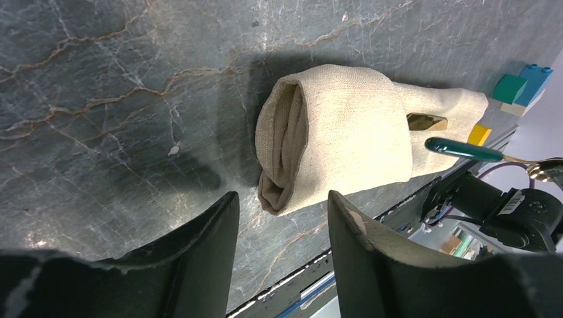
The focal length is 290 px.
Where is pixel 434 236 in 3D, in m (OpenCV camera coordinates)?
(0.341, 0.177, 0.655)

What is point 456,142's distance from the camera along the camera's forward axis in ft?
0.741

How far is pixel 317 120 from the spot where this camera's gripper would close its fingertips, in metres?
0.044

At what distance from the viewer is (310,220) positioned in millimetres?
234

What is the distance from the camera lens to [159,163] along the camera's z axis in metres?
0.121

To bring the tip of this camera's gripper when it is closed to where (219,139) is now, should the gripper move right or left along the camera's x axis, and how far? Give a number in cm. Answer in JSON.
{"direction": "left", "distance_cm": 2.9}

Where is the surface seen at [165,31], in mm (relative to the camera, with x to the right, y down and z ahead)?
(-41, -44, 97)

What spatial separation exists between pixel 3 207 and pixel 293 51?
125 mm

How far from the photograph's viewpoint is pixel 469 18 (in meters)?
0.232

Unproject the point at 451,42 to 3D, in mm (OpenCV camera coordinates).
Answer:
(135, -97, 233)

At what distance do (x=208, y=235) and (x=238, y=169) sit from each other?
6.8 cm

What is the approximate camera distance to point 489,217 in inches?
17.04

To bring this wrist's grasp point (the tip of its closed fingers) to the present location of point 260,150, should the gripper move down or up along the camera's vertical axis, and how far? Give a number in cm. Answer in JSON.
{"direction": "up", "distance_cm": 2.3}

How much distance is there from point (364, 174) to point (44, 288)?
16.0cm

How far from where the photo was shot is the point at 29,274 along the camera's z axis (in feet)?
0.105

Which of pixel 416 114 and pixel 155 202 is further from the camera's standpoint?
pixel 416 114

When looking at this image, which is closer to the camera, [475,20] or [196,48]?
[196,48]

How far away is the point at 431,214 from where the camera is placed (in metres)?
0.464

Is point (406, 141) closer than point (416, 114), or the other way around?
point (406, 141)

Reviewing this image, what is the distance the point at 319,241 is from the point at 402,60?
0.167 metres

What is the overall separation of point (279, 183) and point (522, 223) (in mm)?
416

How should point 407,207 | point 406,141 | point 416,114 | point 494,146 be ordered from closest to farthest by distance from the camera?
point 406,141, point 416,114, point 407,207, point 494,146

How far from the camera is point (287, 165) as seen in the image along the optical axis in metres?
0.146

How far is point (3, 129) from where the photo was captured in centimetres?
8.3

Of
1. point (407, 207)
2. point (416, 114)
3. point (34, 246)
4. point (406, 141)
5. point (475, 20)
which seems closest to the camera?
point (34, 246)

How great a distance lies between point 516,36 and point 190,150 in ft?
1.294

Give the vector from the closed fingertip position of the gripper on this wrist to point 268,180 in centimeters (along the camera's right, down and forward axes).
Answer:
(-0.8, -0.7, 1.2)
